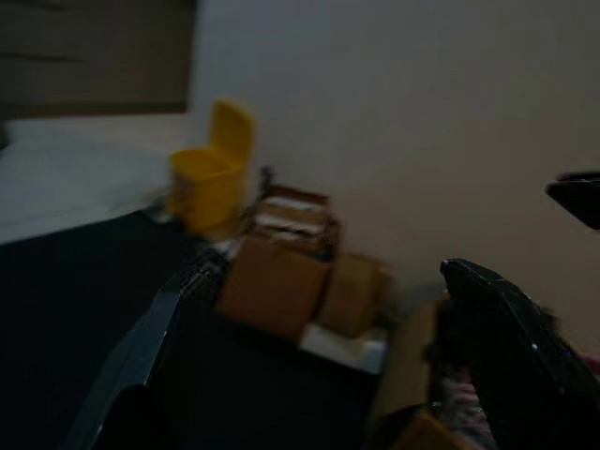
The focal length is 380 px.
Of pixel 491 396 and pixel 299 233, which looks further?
pixel 299 233

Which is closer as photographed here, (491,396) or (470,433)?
(491,396)

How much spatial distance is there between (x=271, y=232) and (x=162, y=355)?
93.5 cm

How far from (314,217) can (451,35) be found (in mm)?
551

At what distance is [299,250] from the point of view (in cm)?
100.2

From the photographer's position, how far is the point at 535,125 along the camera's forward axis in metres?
0.851

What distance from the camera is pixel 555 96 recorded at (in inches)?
32.57

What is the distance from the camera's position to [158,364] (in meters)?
0.071

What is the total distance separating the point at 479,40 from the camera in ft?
2.850

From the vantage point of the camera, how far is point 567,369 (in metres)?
0.069

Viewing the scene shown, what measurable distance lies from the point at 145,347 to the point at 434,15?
1026 millimetres

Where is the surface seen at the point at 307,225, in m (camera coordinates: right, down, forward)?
(0.009, 0.018, 1.007)

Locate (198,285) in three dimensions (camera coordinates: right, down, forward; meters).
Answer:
(-0.024, 0.015, 0.087)

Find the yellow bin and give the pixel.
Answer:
[213,176]

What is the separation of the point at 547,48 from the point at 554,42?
1.6 centimetres

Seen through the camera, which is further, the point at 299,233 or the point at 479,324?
the point at 299,233

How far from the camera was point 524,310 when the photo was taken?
0.265ft

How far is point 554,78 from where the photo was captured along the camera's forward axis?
82.3 cm
